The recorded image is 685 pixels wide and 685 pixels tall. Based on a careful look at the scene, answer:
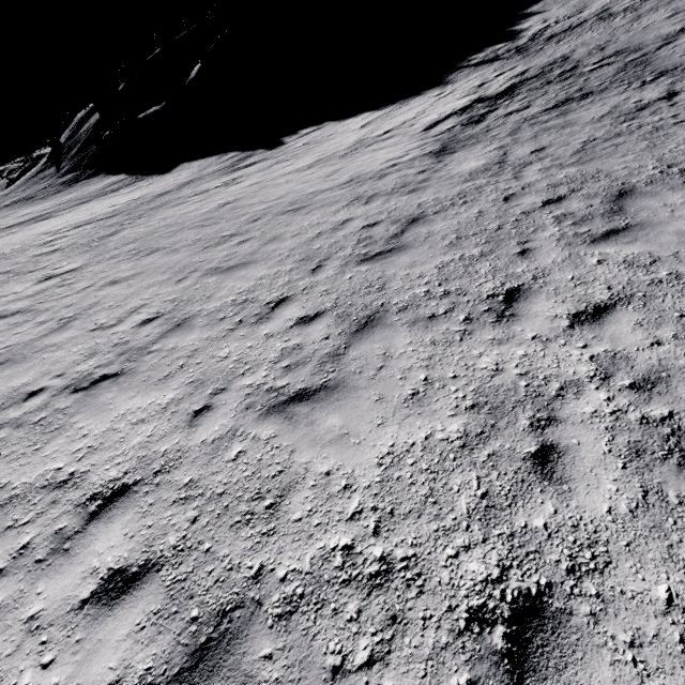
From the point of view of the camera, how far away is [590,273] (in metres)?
5.11

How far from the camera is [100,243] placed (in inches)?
630

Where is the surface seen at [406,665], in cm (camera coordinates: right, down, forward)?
(41, 207, 220)

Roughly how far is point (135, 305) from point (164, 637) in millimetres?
7824

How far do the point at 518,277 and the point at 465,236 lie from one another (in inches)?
79.5

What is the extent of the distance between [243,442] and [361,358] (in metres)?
1.91

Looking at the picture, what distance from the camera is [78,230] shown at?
67.4 feet

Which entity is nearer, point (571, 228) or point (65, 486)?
point (65, 486)

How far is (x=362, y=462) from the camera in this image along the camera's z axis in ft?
11.5

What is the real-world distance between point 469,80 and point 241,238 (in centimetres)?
1909

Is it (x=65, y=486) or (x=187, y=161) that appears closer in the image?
(x=65, y=486)

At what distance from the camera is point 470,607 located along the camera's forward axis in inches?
92.8

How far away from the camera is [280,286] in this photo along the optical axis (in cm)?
741

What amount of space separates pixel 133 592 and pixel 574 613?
3.44 metres

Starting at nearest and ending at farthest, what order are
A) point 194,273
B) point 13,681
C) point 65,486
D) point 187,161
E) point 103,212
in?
point 13,681, point 65,486, point 194,273, point 103,212, point 187,161

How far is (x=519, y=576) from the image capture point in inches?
95.8

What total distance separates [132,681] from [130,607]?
542 mm

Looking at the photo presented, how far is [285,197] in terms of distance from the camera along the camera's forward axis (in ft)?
45.3

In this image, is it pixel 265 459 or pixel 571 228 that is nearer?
pixel 265 459

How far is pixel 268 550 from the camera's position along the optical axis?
3006 millimetres

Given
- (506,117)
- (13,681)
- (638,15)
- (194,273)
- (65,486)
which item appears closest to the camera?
(13,681)

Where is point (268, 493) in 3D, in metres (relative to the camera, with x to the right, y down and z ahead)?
(-0.75, 1.53, 3.46)

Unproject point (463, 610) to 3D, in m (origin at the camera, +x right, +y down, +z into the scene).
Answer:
(0.83, 1.84, 2.35)
